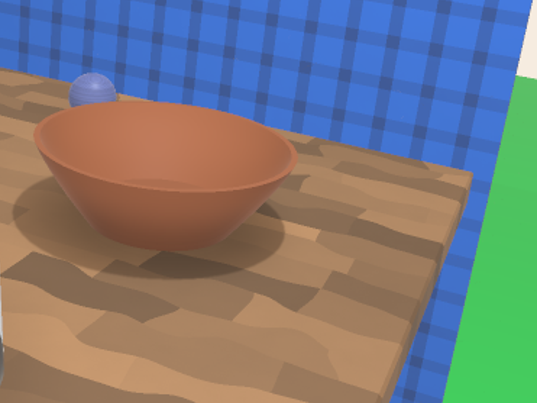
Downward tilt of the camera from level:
22°
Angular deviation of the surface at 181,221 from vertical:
34°
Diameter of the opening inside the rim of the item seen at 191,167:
16.3 cm
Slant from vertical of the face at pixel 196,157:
35°
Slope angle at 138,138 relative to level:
56°
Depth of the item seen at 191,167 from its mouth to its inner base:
4.7 cm
